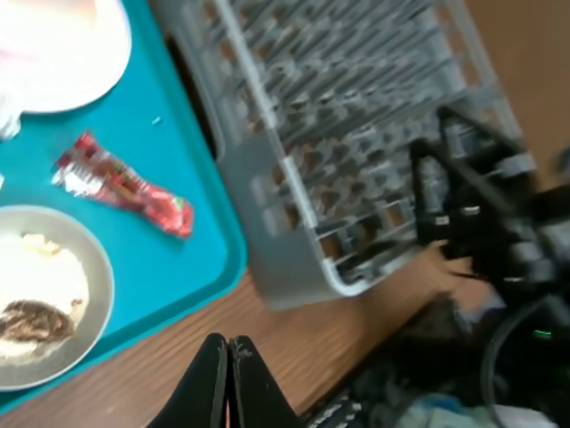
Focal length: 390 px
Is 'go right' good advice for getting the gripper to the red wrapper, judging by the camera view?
No
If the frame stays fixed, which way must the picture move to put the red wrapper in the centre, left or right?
Right
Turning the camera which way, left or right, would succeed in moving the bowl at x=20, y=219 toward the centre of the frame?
Left
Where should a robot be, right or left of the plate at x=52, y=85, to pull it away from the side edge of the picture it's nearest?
Right
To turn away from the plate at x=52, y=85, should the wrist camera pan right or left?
Right
